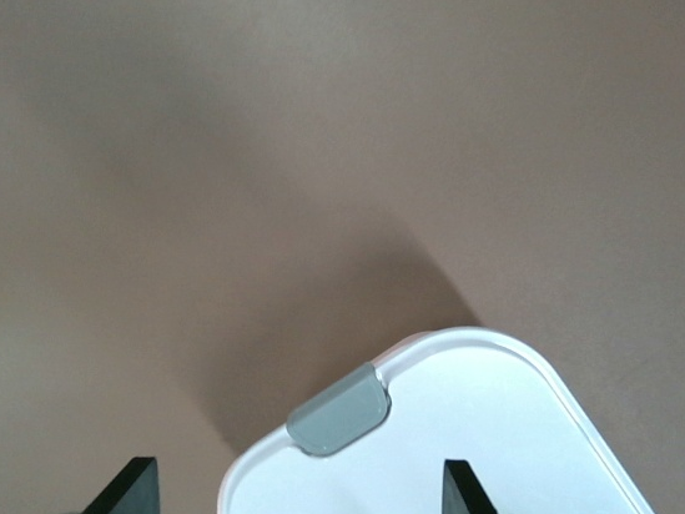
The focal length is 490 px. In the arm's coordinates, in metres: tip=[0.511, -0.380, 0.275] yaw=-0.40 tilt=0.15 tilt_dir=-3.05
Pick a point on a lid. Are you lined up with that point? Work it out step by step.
Lid: at (490, 423)
Where the gripper would land: (359, 323)
Gap right in the picture ≈ 0.088 m
Gap up in the picture ≈ -0.030 m
Picture right, in the arm's axes = (cos(yaw), sin(yaw)) = (cos(-0.40), sin(-0.40)) = (0.921, -0.389)
Picture up, in the arm's axes = (-sin(yaw), cos(yaw)) = (0.389, 0.921)
Move = gap right * picture right + gap up * picture up = 0.088 * (0.921, -0.389) + (-0.030) * (0.389, 0.921) = (0.069, -0.062) m
New position = tip + move = (0.511, -0.380) + (0.069, -0.062) = (0.580, -0.442) m
Distance to move = sqrt(0.069^2 + (-0.062)^2) = 0.093 m
Lined up (within 0.02 m)? 0.093 >= 0.02, so no
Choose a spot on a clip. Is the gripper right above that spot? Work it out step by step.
Clip: at (340, 409)
Where the gripper would land: (359, 323)
Gap right in the picture ≈ -0.001 m
Gap up in the picture ≈ -0.021 m
Picture right, in the arm's axes = (cos(yaw), sin(yaw)) = (cos(-0.40), sin(-0.40)) = (0.921, -0.389)
Picture up, in the arm's axes = (-sin(yaw), cos(yaw)) = (0.389, 0.921)
Move = gap right * picture right + gap up * picture up = -0.001 * (0.921, -0.389) + (-0.021) * (0.389, 0.921) = (-0.009, -0.019) m
New position = tip + move = (0.511, -0.380) + (-0.009, -0.019) = (0.502, -0.399) m
Distance to move = sqrt((-0.009)^2 + (-0.019)^2) = 0.021 m
Lined up (within 0.02 m)? 0.021 >= 0.02, so no
